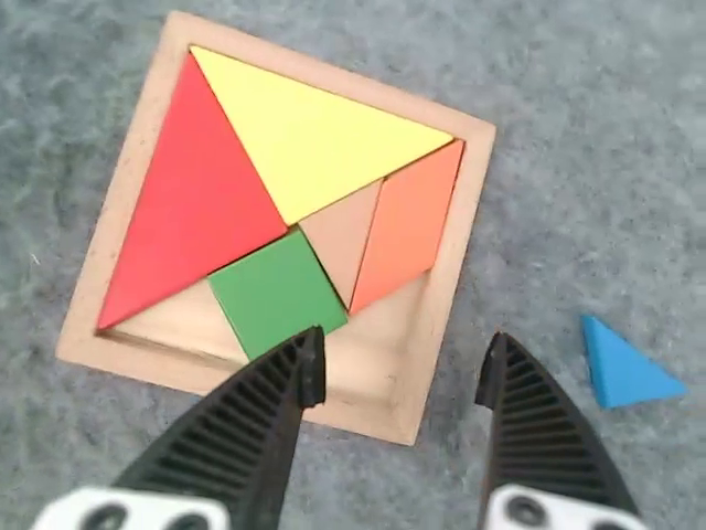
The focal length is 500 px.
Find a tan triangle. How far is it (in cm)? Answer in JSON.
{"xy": [343, 237], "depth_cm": 17.8}
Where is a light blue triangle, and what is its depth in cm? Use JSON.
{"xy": [622, 371], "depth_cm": 19.0}
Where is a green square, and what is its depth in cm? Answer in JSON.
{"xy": [273, 289], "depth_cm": 17.3}
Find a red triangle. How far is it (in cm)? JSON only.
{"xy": [189, 209], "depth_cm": 17.6}
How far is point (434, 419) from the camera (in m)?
0.187
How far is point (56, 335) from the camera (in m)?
0.173
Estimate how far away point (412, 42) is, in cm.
19.6
